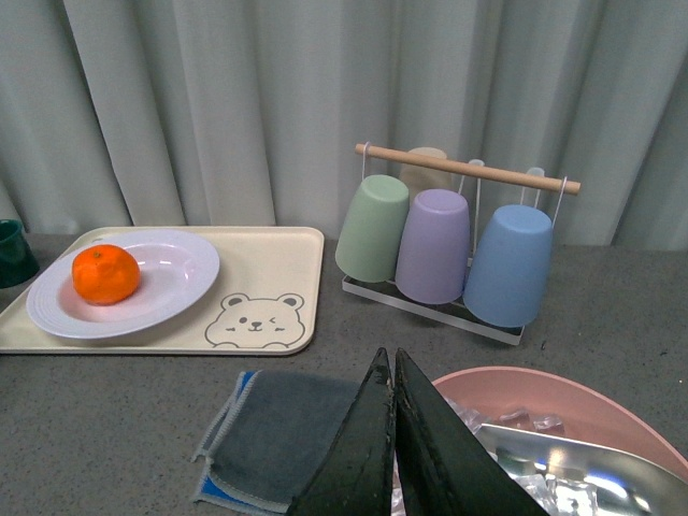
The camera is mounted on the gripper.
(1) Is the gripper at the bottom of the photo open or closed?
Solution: The gripper is closed, with its two dark fingers together.
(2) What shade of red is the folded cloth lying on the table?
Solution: It isn't red; it's grey-blue.
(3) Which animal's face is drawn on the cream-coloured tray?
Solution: Bear
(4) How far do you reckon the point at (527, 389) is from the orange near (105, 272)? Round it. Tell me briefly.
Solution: distance from the point at (527, 389) to the orange near (105, 272) is roughly 47 cm
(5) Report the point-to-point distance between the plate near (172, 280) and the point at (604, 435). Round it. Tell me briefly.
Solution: The real-world distance between the plate near (172, 280) and the point at (604, 435) is approximately 52 cm.
